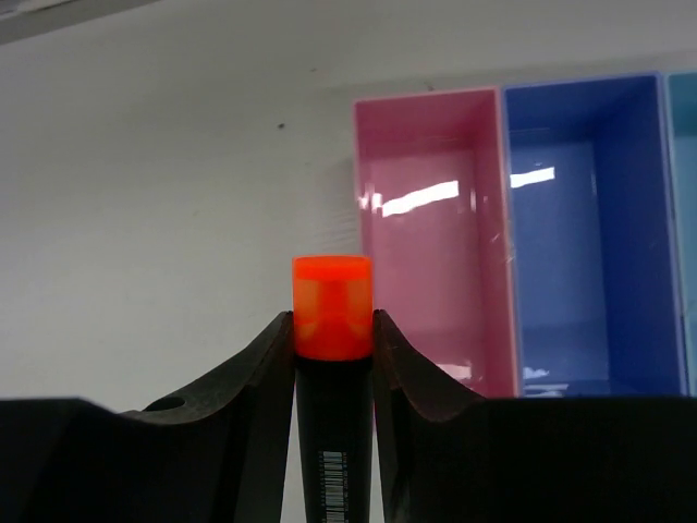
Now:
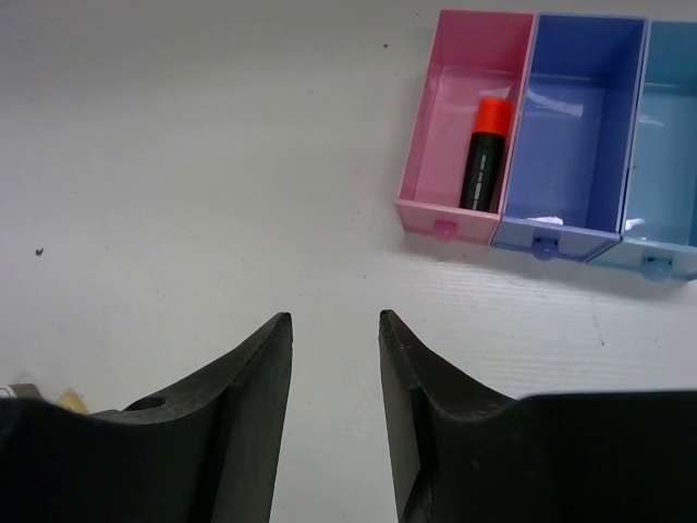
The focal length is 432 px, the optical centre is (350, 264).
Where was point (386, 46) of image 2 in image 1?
[281, 126]
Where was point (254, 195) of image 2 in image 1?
[167, 381]
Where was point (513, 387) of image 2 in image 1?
out of view
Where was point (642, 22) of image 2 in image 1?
[652, 77]
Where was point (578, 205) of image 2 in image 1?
[595, 310]
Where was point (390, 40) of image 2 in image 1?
[286, 118]
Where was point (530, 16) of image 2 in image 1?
[490, 92]
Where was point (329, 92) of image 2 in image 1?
[224, 211]
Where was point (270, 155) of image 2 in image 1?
[171, 319]
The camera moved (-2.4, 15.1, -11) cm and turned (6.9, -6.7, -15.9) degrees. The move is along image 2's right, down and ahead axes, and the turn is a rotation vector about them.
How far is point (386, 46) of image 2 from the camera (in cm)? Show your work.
In image 1: (281, 126)
Lens distortion: small
Corrected for the turn = (281, 126) rotated by (-6.9, 6.7, 15.9) degrees = (365, 176)
Parallax in y = 176 − 46 = 130 px
Pixels from centre = 176 − 264 = -88 px
Depth = (focal length × move down − pixels from centre × move ahead) ÷ parallax = (432 × 15.1 − (-88) × (-11)) ÷ 130 = (6523.2 − 968) ÷ 130 = 5555.2 ÷ 130 = 42.7 cm
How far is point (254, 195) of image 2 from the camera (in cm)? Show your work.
In image 1: (167, 381)
Lens distortion: small
Corrected for the turn = (167, 381) rotated by (-6.9, 6.7, 15.9) degrees = (187, 383)
Parallax in y = 383 − 195 = 188 px
Pixels from centre = 383 − 264 = 119 px
Depth = (focal length × move down − pixels from centre × move ahead) ÷ parallax = (432 × 15.1 − 119 × (-11)) ÷ 188 = (6523.2 − (-1309)) ÷ 188 = 7832.2 ÷ 188 = 41.7 cm
